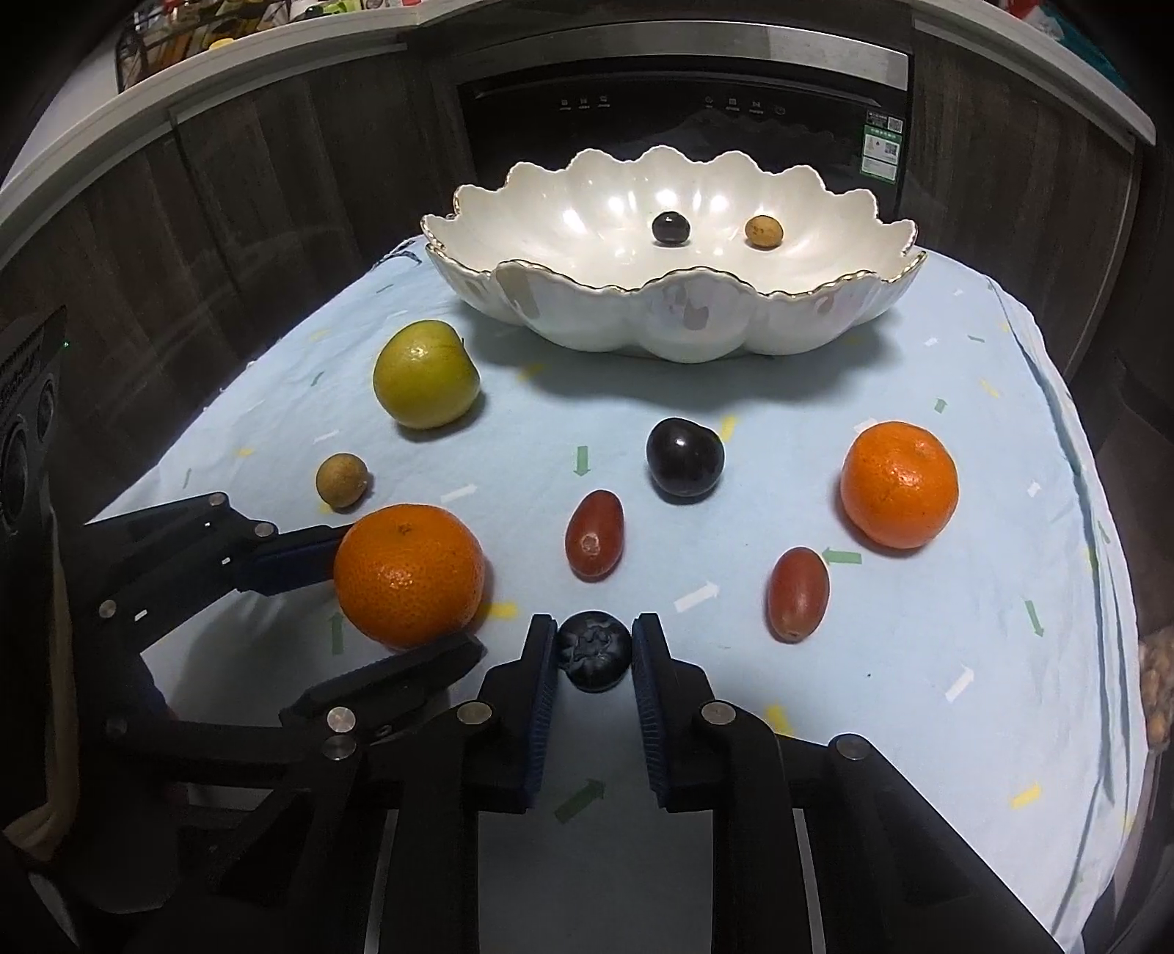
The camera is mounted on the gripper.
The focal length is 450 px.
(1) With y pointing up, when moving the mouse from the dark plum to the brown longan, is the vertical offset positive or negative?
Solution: Positive.
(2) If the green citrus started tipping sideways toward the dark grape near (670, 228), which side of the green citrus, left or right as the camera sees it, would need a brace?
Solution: Right.
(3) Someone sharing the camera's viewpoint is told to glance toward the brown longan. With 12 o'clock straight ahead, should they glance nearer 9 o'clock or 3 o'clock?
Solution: 3 o'clock.
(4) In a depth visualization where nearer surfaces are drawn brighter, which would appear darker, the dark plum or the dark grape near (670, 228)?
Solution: The dark grape.
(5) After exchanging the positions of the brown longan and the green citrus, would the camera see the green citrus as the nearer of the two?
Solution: No.
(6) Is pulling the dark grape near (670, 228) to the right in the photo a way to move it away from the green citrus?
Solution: Yes.
